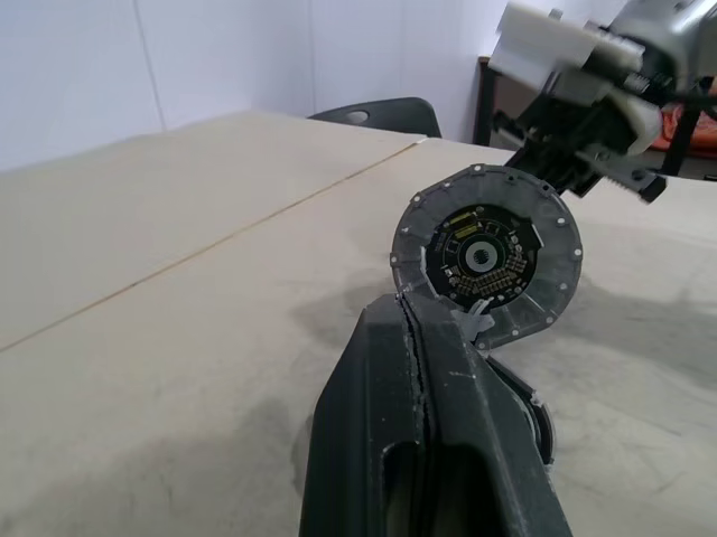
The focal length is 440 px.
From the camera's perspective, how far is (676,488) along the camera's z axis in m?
0.180

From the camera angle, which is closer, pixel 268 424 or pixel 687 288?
pixel 268 424

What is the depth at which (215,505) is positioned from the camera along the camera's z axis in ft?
0.574

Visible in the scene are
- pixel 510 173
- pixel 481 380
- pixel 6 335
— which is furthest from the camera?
pixel 6 335

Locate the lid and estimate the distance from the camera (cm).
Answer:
(486, 256), 18.7 cm

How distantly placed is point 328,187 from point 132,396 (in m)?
0.322

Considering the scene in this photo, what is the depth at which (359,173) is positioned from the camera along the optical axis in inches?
20.88

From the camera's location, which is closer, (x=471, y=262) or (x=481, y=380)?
(x=481, y=380)

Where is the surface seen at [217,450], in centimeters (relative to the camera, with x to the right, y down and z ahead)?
(-6.3, 8.0, 19.7)

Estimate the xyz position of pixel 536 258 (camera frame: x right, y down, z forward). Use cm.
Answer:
(7.5, -0.6, 18.6)

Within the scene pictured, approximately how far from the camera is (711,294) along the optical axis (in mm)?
298

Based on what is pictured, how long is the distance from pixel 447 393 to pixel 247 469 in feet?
0.513

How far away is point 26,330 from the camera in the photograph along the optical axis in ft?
0.890

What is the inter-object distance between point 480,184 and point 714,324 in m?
0.203

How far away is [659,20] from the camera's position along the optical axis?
0.667 feet

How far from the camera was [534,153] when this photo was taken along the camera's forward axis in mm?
205

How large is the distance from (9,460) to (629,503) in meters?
0.263

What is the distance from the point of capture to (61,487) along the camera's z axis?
0.594 ft
